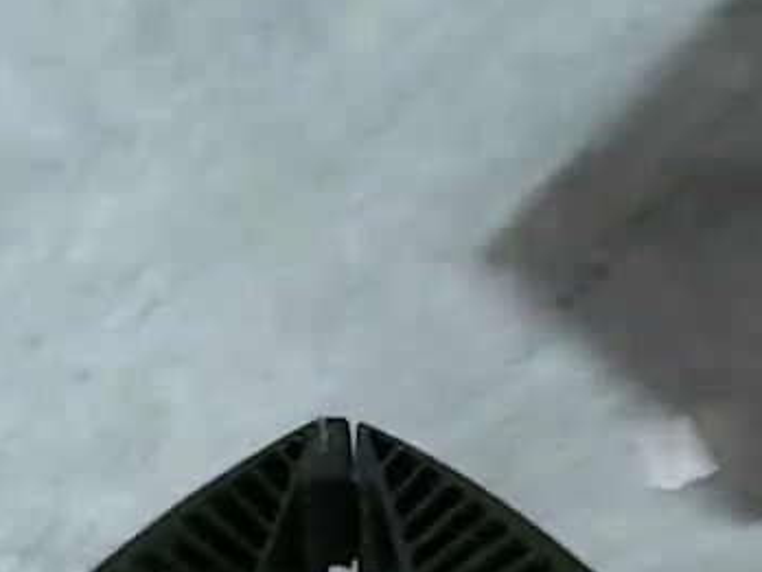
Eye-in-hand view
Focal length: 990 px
the small white tag span across: 15 millimetres.
camera depth of the small white tag: 237 millimetres.
